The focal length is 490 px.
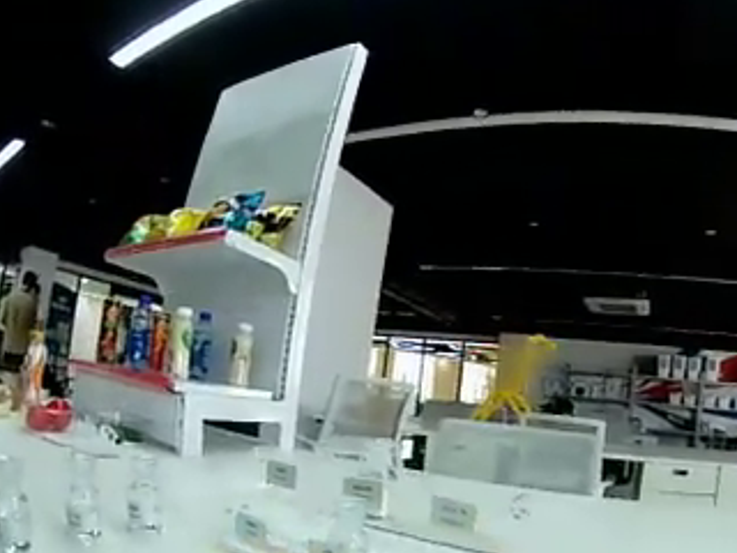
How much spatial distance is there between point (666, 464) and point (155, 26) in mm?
3495

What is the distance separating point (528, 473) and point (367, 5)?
2549 millimetres

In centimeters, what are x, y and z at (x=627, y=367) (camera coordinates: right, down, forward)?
(299.2, 100.8, 499.1)

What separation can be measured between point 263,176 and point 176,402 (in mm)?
835

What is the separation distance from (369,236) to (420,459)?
2.050m

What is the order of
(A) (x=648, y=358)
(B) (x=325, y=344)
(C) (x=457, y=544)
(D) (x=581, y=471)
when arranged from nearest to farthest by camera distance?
(C) (x=457, y=544) < (D) (x=581, y=471) < (B) (x=325, y=344) < (A) (x=648, y=358)

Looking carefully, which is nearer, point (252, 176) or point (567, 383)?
point (252, 176)

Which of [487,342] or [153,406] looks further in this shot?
[487,342]

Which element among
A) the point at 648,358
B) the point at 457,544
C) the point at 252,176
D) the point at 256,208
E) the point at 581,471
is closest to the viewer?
the point at 457,544

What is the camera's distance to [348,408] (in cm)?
224.1

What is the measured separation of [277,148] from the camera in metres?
1.617

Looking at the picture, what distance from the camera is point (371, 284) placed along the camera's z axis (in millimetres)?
4103

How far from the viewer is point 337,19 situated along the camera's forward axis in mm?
2653

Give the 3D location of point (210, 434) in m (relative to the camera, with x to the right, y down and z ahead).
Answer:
(-0.526, 0.480, 1.453)

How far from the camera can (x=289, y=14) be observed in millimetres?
2640

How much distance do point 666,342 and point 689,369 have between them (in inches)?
20.44

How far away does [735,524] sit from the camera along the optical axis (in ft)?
2.227

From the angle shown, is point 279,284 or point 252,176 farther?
point 252,176

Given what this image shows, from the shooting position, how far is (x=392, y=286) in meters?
5.642

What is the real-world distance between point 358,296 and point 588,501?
304.3 centimetres

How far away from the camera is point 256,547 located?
0.484 meters

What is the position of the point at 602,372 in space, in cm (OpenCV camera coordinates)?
(272.9, 108.6, 514.4)

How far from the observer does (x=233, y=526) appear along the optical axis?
0.529 metres
